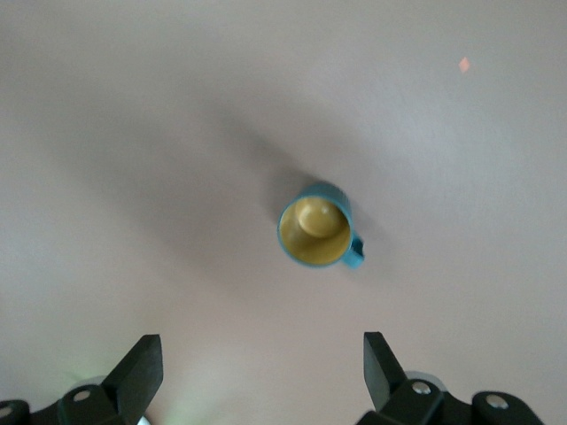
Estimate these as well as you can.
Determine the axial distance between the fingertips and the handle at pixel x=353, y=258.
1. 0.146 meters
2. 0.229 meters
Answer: 2.
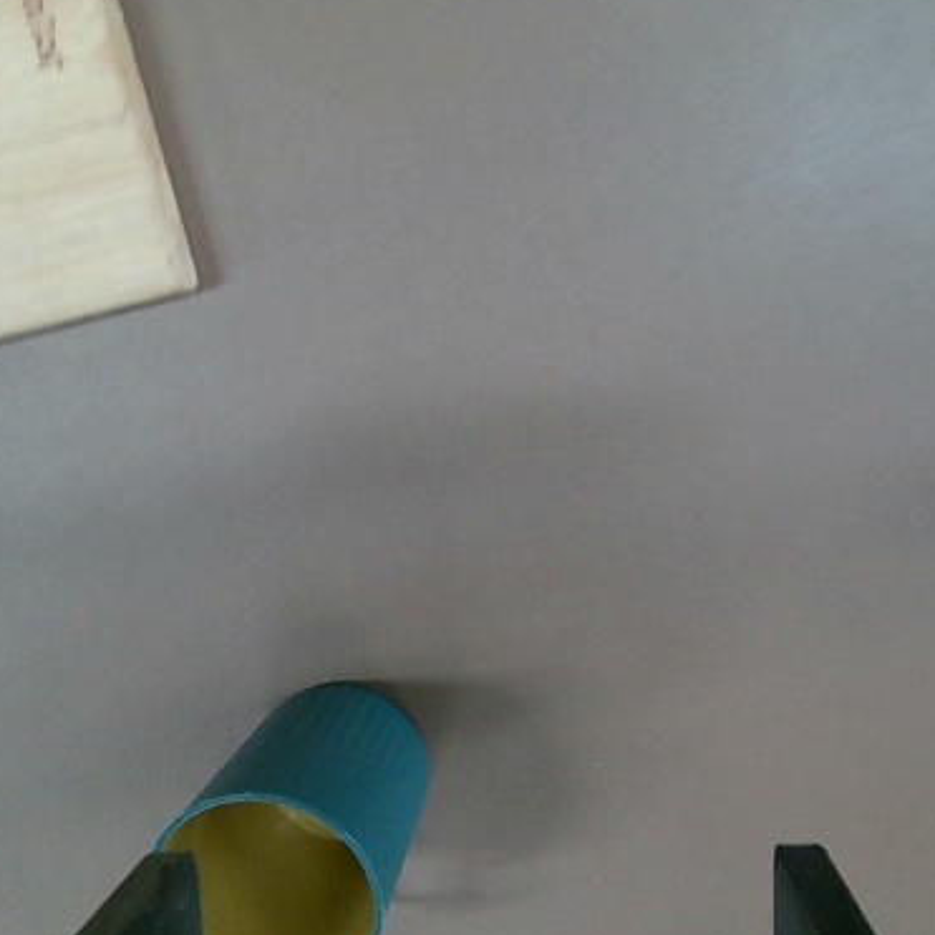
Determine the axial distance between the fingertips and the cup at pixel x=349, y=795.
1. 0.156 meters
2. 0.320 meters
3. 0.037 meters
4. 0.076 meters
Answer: 1.
